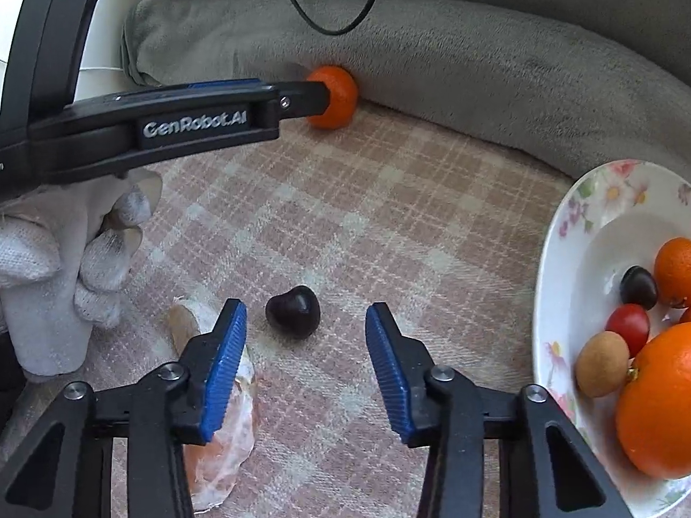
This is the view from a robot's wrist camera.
1. I'm curious how wide the dark cherry is.
0.024 metres
2. how far is the floral plate at (569, 263) from the dark cherry at (293, 311) in real life
0.124 metres
3. Distance of the dark cherry from the lens?
0.140 metres
